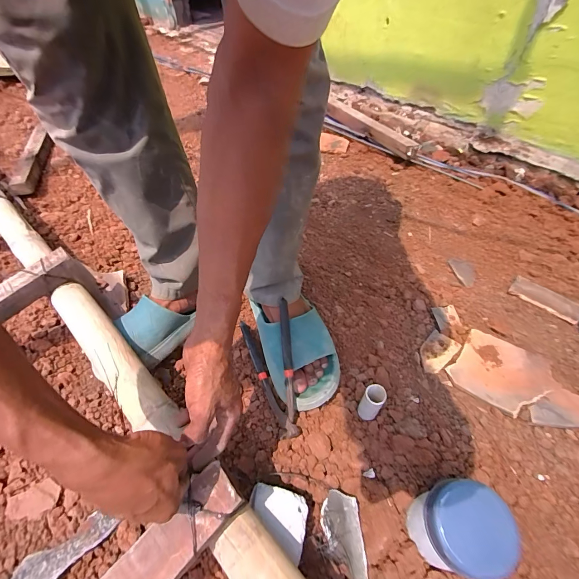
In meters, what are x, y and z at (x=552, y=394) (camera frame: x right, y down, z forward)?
(0.460, 0.183, 0.575)

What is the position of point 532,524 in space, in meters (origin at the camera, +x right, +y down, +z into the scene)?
(0.345, 0.335, 0.468)

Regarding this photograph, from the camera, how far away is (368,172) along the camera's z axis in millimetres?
1073

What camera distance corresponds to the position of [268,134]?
0.28m

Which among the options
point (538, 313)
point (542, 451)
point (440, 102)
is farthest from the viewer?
point (440, 102)

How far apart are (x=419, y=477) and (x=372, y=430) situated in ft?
0.30

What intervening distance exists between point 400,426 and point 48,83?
0.67 m

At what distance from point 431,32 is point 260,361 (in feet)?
3.82

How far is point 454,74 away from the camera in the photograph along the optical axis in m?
1.07

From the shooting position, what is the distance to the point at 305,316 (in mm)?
588

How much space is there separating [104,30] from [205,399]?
0.44m

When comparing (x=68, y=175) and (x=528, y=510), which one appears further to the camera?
(x=68, y=175)

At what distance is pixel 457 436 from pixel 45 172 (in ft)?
4.12

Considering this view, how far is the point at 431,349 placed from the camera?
2.106ft

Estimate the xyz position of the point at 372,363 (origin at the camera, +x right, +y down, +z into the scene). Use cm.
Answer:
(15.7, 13.9, 62.0)

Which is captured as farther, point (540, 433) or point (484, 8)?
point (484, 8)

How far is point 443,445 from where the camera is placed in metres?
0.54

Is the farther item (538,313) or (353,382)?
(538,313)

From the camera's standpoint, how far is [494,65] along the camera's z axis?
3.217ft

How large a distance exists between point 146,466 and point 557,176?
125.1 cm

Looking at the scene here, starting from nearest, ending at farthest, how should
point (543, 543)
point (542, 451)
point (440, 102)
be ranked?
point (543, 543) < point (542, 451) < point (440, 102)

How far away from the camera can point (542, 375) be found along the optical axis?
0.60 metres

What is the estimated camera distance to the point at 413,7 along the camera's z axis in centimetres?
103.0
